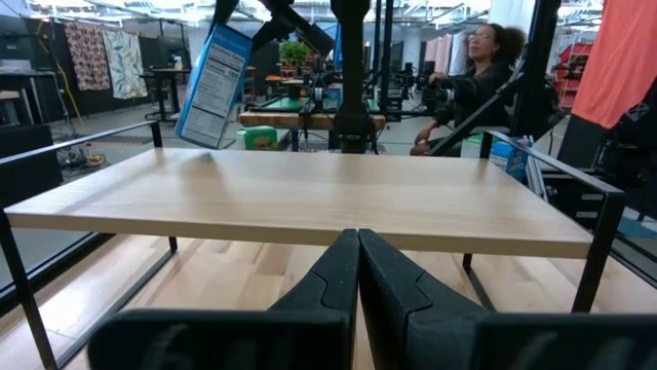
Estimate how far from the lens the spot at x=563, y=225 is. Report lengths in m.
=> 0.228 m
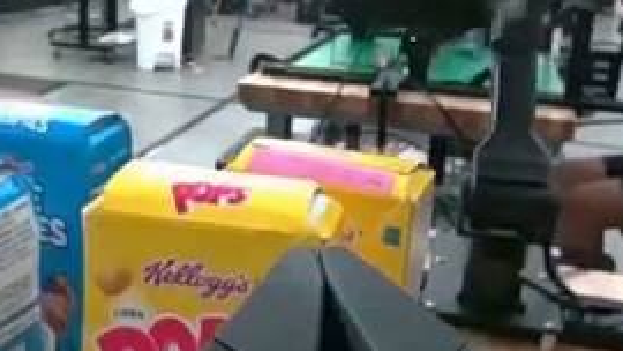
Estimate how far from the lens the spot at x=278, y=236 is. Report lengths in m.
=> 0.210 m
